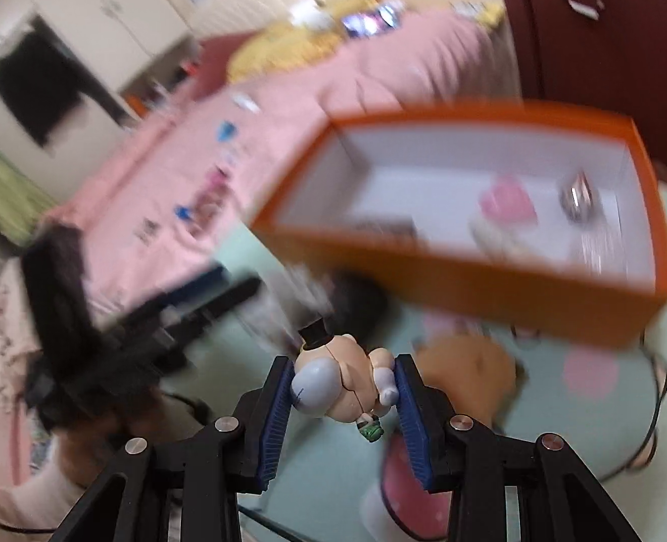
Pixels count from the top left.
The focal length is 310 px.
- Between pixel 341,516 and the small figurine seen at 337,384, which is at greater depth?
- That would be pixel 341,516.
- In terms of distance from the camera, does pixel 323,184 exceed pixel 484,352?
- yes
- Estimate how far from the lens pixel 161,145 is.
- Close to 112.6 cm.
